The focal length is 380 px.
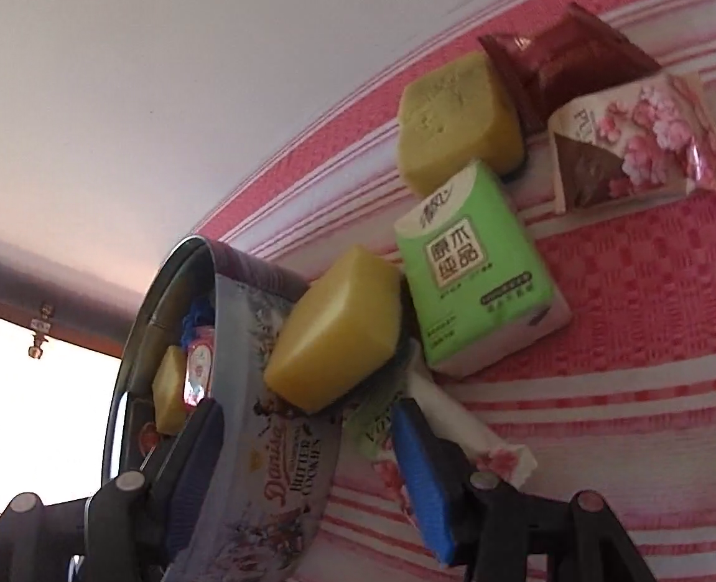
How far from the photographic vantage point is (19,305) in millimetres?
732

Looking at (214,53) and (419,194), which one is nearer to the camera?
(419,194)

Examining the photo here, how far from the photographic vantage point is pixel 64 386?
79.3 centimetres

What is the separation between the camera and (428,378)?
0.13 m

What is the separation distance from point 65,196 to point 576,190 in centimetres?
63.8

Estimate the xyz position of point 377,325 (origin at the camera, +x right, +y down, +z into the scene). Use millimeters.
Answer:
(7, 11, 125)

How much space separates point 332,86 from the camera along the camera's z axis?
313 mm

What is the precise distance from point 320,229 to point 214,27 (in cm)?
20.2

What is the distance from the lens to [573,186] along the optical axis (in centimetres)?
11.8

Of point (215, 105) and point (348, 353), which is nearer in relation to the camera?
point (348, 353)

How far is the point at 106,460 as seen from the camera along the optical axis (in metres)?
0.27

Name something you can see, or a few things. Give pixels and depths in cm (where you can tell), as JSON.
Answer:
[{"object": "olive sponge", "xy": [457, 114], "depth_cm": 14.5}, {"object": "green tissue pack", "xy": [476, 271], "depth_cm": 11.8}, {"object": "red striped cloth", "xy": [656, 381]}, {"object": "dark red packet", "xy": [569, 51], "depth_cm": 11.7}, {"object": "flowered packet", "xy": [637, 140]}, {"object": "yellow sponge", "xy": [339, 332], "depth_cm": 12.1}]

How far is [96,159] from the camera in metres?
0.39

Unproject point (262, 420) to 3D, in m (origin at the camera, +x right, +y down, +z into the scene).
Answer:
(-0.038, 0.053, 0.146)

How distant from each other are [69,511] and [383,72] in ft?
1.08

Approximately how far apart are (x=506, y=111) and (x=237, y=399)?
0.16 meters

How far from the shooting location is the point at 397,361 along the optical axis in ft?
0.46

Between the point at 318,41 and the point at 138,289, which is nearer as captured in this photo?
the point at 318,41
